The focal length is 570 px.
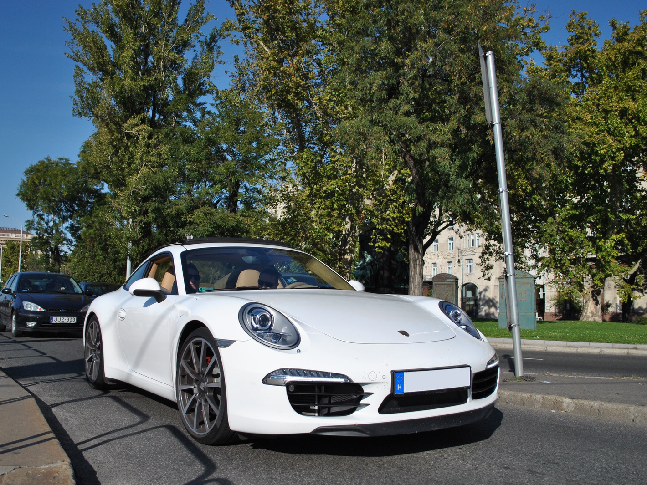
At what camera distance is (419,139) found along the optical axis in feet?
59.4

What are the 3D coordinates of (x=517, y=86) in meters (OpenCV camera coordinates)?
(6.16, -4.97, 18.29)

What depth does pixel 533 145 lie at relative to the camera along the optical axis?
1822 centimetres

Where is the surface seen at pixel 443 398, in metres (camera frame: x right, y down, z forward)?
(0.69, 0.90, 3.32)

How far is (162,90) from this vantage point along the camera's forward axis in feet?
93.6

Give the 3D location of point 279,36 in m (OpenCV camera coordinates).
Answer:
(-2.15, -9.96, 27.51)

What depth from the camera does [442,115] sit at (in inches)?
741

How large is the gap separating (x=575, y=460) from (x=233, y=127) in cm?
2094

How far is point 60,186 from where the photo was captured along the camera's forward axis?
45.0 m

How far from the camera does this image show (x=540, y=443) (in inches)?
151

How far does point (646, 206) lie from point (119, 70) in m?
27.0

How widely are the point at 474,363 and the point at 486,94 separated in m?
4.57

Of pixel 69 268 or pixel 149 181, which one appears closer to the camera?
pixel 149 181

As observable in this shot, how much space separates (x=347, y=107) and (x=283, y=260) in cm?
2115

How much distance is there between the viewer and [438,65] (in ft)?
59.5

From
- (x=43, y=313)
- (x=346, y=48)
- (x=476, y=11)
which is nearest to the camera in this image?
(x=43, y=313)

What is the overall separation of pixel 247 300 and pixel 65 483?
57.4 inches

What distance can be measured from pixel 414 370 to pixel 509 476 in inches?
29.0

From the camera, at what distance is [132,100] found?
27655 mm

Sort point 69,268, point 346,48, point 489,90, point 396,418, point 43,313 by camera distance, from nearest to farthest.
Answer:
point 396,418
point 489,90
point 43,313
point 346,48
point 69,268

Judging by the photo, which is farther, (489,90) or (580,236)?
(580,236)

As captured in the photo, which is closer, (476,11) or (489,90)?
(489,90)

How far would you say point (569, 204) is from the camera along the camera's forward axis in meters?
28.5
